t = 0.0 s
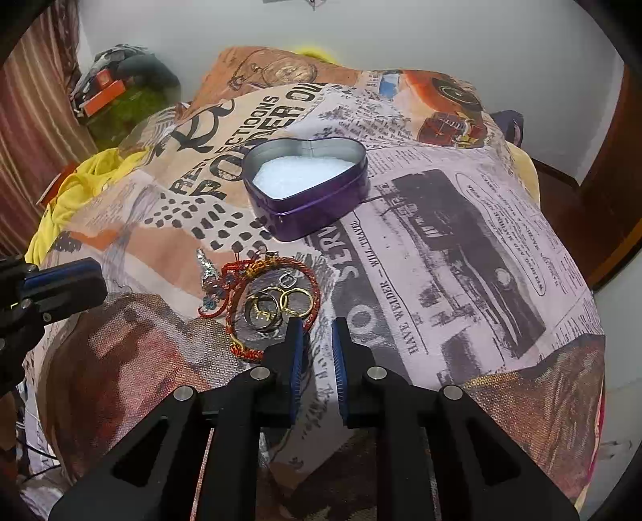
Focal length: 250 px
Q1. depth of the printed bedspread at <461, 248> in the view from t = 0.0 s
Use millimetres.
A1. 147 mm

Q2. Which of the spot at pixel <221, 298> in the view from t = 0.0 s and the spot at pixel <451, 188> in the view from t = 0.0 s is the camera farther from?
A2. The spot at pixel <451, 188> in the view from t = 0.0 s

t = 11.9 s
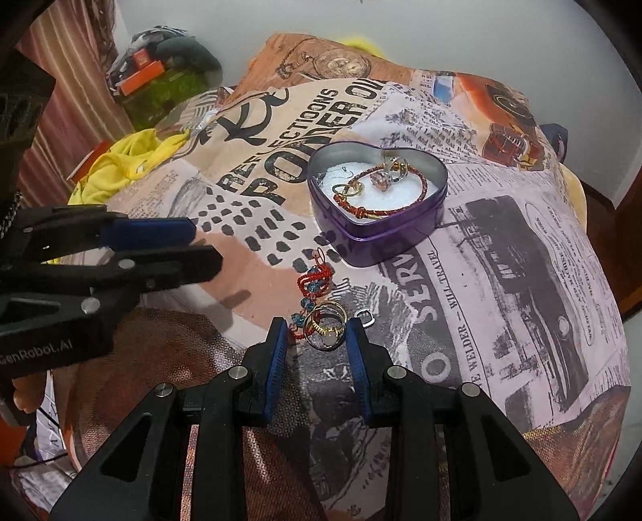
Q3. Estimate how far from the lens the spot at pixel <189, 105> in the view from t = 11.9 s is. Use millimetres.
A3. 837 mm

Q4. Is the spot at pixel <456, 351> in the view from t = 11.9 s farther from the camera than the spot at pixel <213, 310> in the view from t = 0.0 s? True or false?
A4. False

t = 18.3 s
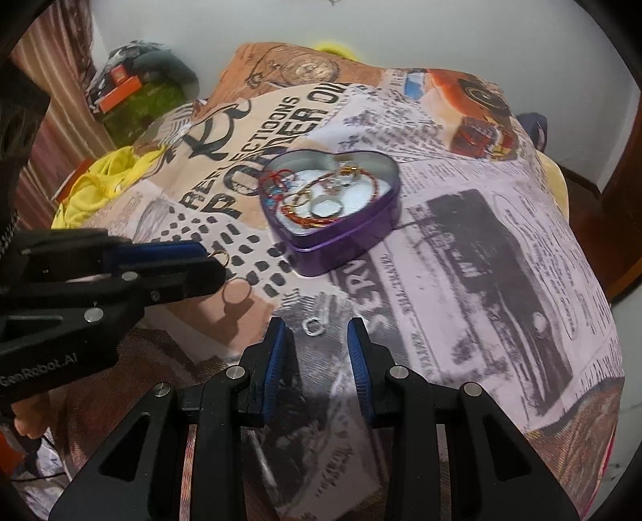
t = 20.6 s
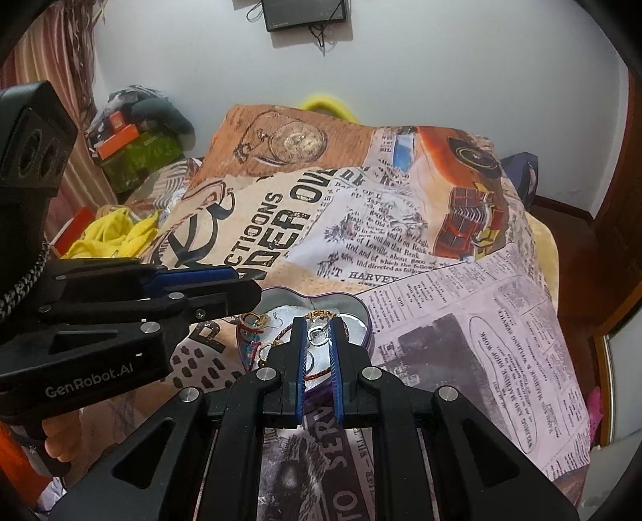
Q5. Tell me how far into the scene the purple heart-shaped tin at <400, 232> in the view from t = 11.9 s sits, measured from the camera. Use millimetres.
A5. 135 mm

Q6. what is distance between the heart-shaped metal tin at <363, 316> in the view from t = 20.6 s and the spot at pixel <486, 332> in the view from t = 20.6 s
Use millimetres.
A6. 113 mm

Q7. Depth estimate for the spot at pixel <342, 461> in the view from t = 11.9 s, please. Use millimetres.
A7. 84 mm

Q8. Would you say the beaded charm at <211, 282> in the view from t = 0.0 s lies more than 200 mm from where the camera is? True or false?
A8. False

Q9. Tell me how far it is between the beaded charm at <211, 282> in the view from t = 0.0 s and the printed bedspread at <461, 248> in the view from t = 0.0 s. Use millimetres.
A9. 170 mm

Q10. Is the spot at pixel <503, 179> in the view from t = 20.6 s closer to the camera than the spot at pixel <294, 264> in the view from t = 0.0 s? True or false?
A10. False

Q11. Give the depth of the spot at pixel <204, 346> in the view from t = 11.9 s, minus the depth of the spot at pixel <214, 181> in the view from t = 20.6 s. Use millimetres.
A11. -366 mm

